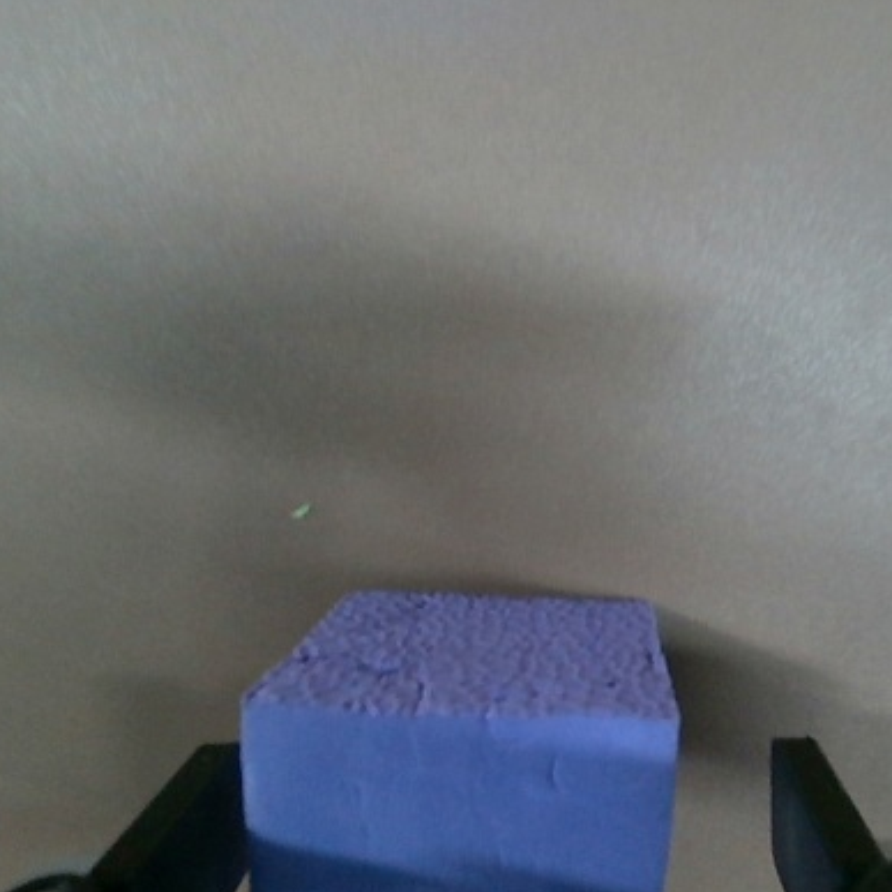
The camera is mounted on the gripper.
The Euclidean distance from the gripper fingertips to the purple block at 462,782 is 5cm.
